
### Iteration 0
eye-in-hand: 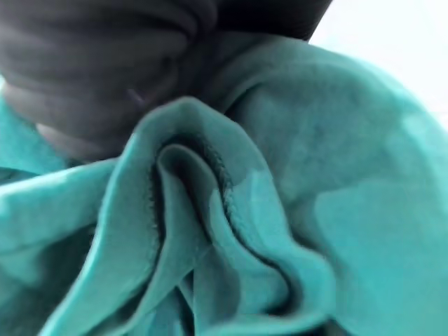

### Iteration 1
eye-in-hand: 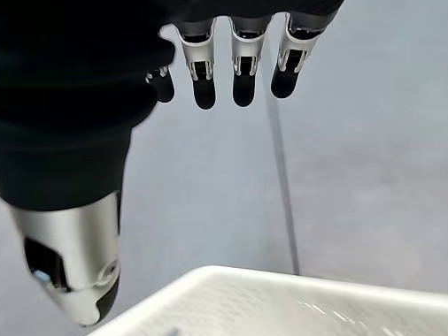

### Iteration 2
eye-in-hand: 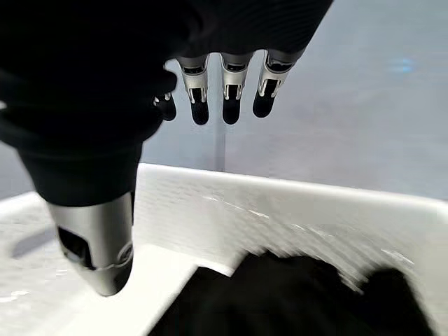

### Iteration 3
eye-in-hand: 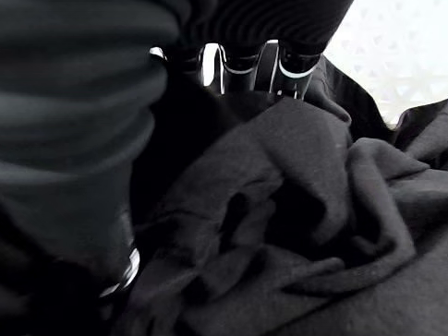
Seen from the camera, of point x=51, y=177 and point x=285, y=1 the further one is point x=285, y=1.
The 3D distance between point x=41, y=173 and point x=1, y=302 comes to 4.3 cm.
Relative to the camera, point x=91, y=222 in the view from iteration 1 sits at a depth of 6.9 cm.
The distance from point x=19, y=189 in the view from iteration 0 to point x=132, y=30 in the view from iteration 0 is 5.8 cm.
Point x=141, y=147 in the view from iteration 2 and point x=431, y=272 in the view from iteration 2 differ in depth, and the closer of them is point x=141, y=147 in the view from iteration 2.
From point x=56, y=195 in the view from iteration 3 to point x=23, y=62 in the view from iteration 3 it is 3.4 cm.
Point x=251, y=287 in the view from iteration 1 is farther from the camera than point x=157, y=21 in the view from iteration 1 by 28.0 cm.
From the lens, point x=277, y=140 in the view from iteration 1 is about 58.0 cm away.
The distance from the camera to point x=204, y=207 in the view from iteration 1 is 70.2 cm.
